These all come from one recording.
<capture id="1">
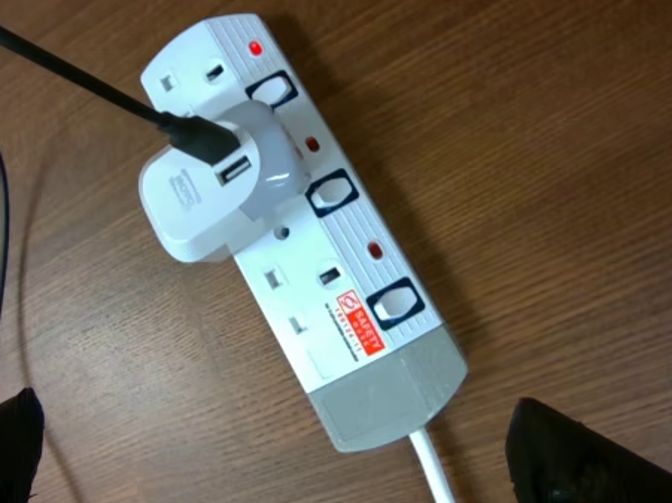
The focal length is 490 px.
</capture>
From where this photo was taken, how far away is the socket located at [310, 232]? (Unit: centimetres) 21.0 cm.
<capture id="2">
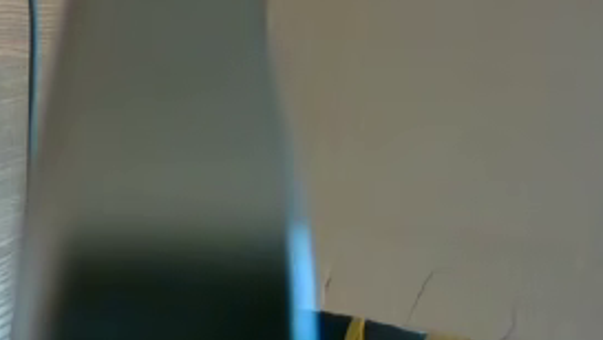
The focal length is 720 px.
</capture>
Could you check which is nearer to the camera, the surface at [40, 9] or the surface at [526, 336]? The surface at [40, 9].
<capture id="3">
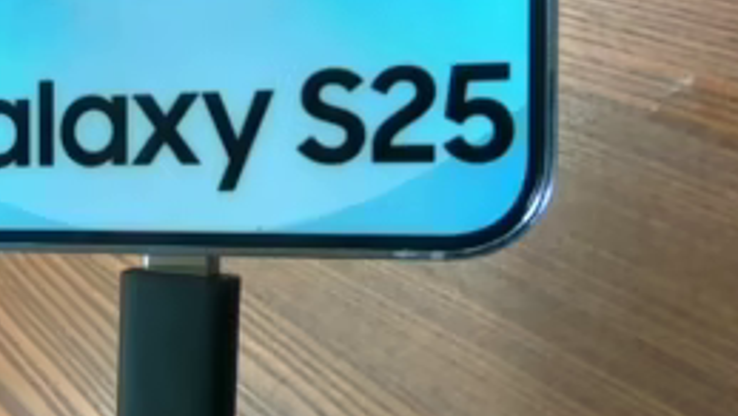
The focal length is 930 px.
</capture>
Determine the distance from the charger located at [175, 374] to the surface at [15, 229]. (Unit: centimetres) 2.2 cm.
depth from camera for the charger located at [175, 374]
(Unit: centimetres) 9.0 cm.
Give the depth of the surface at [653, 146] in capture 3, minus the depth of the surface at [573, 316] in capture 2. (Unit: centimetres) -60.2 cm.
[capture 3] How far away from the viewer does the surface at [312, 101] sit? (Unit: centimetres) 8.8 cm.
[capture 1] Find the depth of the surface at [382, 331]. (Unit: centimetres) 20.5 cm.
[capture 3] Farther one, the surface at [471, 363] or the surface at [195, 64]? The surface at [471, 363].
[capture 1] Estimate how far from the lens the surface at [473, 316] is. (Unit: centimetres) 22.1 cm.
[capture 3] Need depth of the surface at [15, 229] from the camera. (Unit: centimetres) 9.0 cm.
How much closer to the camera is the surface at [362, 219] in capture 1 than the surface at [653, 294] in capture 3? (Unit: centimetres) 9.0 cm.
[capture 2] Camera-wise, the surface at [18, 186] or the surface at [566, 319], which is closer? The surface at [18, 186].
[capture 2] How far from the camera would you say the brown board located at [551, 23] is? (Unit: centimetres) 82.9 cm.
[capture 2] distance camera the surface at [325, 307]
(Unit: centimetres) 98.8 cm.
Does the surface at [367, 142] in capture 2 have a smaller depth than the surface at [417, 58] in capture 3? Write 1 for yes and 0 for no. 0
